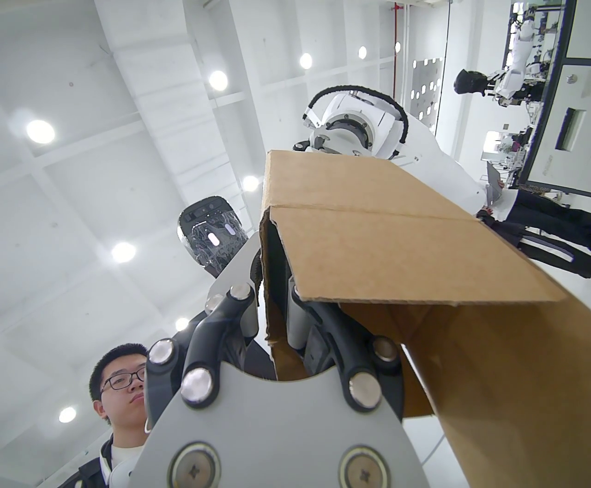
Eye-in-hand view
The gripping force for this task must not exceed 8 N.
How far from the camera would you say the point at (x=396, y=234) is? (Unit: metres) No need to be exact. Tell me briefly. Looking through the camera, the point at (x=396, y=234) is about 0.1m away.
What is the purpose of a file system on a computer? A file system organises how data is stored, named and retrieved on a storage device.
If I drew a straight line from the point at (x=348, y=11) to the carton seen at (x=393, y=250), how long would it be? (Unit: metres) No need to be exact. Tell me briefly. Taking depth into account, the point at (x=348, y=11) and the carton seen at (x=393, y=250) are 6.6m apart.
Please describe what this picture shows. A robotic gripper holds the edge of an open cardboard box in a bright white room, with a person at the lower left and robotic equipment in the background.
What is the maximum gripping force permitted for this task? 8 N.
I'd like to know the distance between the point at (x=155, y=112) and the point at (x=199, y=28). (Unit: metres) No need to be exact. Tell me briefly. As the crow flies, the point at (x=155, y=112) to the point at (x=199, y=28) is 1.8m.
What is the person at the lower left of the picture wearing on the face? The person is wearing glasses.
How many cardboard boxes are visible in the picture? One box.
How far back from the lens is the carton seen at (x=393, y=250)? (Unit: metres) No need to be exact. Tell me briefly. Seen from the camera, the carton seen at (x=393, y=250) lies at a depth of 0.1m.
